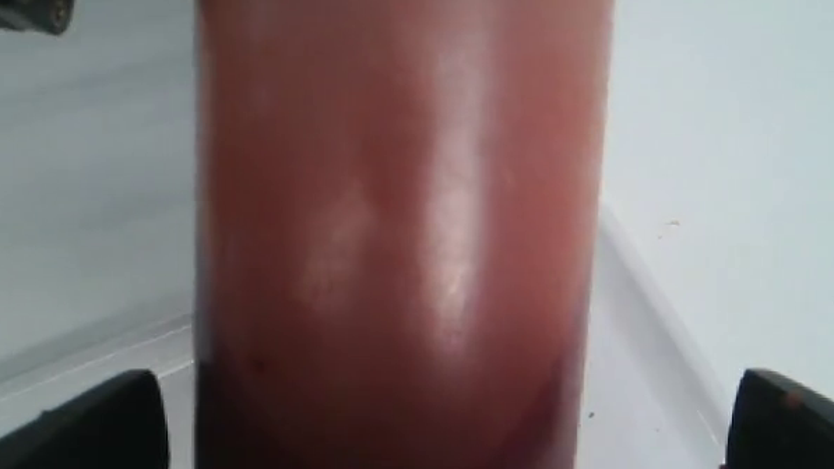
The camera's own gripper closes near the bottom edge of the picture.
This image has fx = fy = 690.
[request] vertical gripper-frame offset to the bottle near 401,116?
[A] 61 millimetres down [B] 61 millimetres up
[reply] B
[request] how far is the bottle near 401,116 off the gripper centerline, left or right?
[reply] 6 millimetres left
